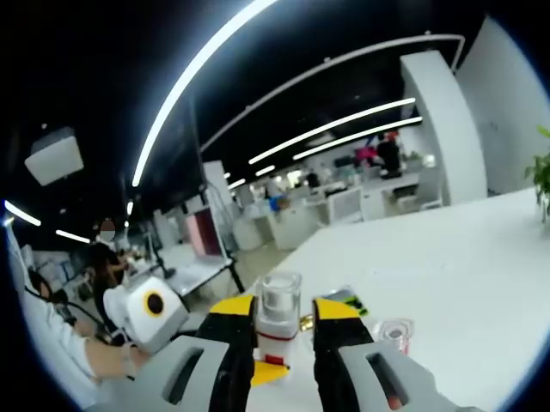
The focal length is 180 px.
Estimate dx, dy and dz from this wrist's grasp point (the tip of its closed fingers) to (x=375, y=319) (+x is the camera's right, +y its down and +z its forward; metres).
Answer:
(0.200, 0.188, 0.208)

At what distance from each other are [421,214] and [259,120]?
153.85 inches

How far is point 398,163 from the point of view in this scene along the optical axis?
328.2 centimetres

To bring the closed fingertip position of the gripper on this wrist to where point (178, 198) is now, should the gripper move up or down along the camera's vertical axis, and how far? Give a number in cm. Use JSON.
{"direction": "up", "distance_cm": 13.0}

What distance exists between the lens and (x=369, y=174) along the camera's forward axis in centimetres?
348.1

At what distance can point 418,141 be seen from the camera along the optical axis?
3.731 meters

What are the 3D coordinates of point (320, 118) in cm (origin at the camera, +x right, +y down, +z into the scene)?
(88.3, -243.6, 406.1)

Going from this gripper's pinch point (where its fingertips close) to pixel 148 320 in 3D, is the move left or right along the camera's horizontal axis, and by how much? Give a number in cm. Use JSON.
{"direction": "left", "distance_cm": 14.2}

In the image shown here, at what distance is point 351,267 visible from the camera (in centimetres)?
62.3

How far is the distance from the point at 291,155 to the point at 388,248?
4318 millimetres

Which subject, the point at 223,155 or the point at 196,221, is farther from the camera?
the point at 223,155

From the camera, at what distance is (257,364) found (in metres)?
0.106

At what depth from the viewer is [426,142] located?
3.654 m

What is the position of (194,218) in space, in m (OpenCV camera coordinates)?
(-0.441, 0.016, 0.820)

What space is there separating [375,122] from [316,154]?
1873 millimetres

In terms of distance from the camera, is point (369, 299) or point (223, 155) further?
point (223, 155)

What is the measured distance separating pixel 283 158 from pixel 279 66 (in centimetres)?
271.3

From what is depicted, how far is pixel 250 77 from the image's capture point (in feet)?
7.131

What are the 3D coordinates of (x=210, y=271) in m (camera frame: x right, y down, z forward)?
(-0.301, 0.230, 0.679)

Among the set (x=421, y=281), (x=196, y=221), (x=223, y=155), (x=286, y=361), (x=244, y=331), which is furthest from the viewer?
(x=223, y=155)

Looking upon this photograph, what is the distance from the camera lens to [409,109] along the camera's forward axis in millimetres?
3535

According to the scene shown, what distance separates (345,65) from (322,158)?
2.534 meters

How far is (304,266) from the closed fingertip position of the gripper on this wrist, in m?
0.673

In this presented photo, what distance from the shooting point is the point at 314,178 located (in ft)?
13.319

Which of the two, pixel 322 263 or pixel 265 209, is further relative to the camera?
pixel 265 209

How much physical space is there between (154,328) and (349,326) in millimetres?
175

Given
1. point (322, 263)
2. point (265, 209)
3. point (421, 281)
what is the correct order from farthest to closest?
point (265, 209)
point (322, 263)
point (421, 281)
